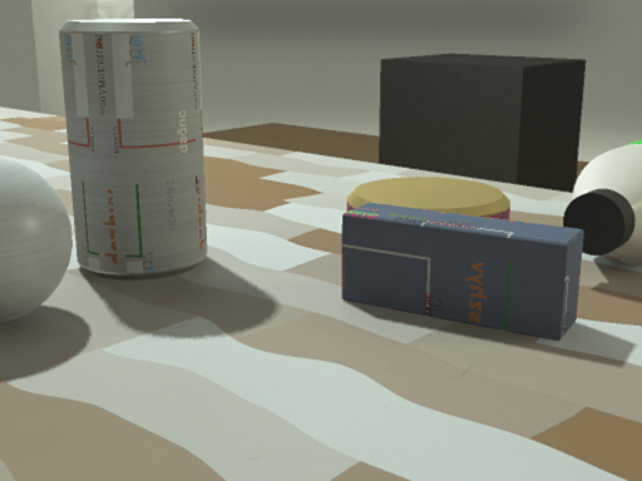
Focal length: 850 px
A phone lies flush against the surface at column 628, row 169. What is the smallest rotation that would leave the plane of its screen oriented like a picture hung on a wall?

59°.

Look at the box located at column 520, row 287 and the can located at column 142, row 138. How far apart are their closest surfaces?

0.084 m.

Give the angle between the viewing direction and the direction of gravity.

74°.

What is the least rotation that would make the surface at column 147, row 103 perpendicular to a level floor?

0°.

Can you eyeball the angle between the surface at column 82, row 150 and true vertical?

0°.

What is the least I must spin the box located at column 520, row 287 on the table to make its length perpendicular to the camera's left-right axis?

60°.

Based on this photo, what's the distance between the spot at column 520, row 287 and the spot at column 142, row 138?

0.183 m.

